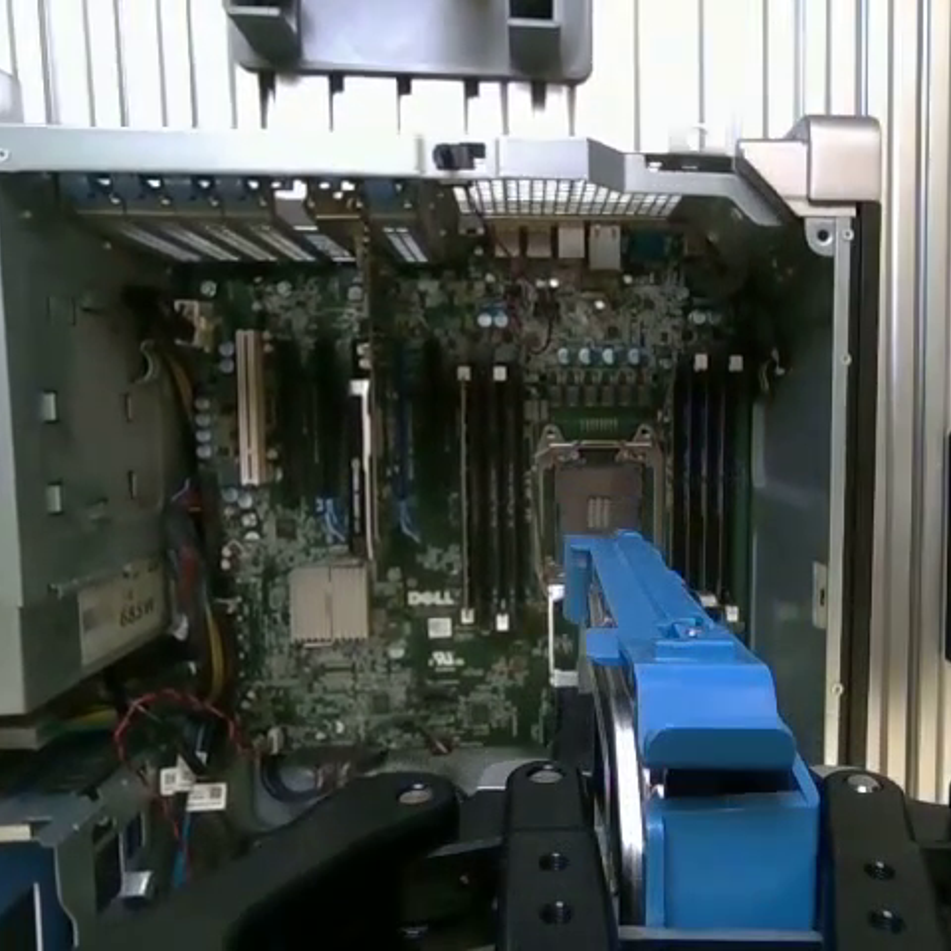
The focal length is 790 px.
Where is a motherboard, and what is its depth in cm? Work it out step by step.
Pixel: (409, 434)
Edges: (463, 268), (485, 743)
Span in the image = sqrt((485 - 463)^2 + (743 - 268)^2) = 476 px
Actual span: about 28.5 cm
Distance = focal length * actual span / span in the image = 790 * 28.5 / 476 = 47.3 cm
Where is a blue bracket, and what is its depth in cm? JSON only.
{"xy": [730, 856], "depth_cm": 10.4}
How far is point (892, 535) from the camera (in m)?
0.522
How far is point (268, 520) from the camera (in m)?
0.457
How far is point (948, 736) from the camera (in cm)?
53.3
